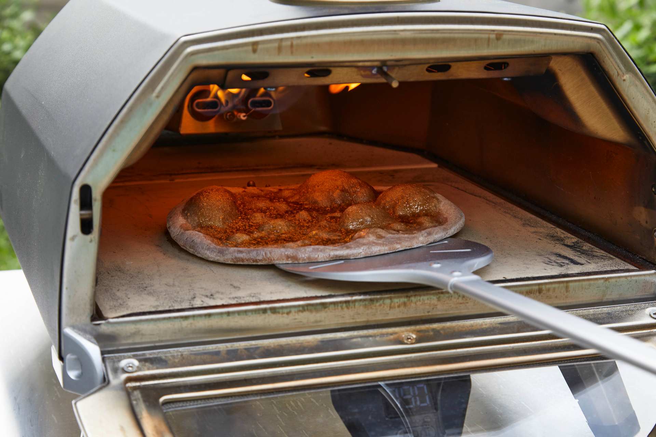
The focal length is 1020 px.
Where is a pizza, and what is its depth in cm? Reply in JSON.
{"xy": [311, 219], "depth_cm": 96.0}
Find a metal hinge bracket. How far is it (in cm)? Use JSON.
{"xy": [79, 363], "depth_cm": 75.4}
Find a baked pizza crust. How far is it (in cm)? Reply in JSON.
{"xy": [313, 253], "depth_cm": 84.6}
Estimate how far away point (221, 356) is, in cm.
76.4
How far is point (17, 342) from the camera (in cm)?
101.9
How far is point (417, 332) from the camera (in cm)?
80.0
